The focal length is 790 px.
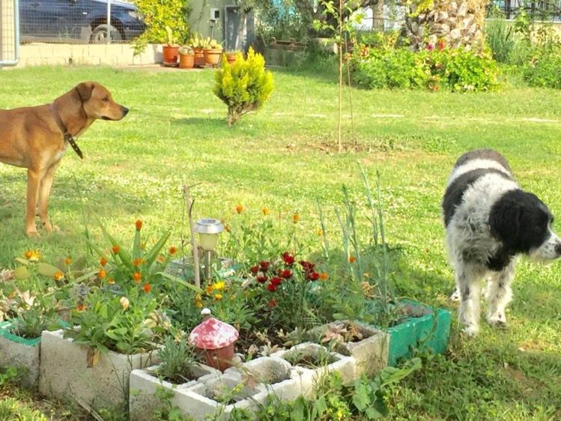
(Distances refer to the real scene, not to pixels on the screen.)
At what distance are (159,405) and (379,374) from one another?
107 centimetres

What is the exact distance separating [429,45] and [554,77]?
10.2 ft

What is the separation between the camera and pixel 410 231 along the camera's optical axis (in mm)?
7036

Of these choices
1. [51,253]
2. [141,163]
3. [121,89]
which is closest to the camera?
[51,253]

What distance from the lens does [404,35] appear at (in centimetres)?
1947

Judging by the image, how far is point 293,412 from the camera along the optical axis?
337 cm

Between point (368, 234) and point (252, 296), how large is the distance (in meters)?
2.66

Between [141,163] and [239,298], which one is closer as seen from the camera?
[239,298]

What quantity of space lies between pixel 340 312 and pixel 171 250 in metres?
0.93

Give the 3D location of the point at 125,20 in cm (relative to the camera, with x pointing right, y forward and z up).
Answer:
(-435, 2229, 533)

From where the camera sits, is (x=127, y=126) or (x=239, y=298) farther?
(x=127, y=126)

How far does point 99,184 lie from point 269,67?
47.3 ft

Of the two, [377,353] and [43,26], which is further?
[43,26]

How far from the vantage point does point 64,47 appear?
2090 centimetres

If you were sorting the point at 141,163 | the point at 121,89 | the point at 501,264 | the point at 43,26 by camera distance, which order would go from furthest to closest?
the point at 43,26
the point at 121,89
the point at 141,163
the point at 501,264

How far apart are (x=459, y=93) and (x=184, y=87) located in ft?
19.9

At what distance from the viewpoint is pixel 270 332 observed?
4.23m

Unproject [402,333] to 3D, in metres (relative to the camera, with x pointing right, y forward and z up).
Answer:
(0.64, 4.14, -0.64)

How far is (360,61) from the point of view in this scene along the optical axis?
18282 millimetres

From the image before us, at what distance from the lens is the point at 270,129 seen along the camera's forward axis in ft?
41.0

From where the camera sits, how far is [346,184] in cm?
888

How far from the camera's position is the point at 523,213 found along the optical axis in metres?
4.87

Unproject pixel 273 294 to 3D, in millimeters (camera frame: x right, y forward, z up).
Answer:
(-37, 4328, -455)
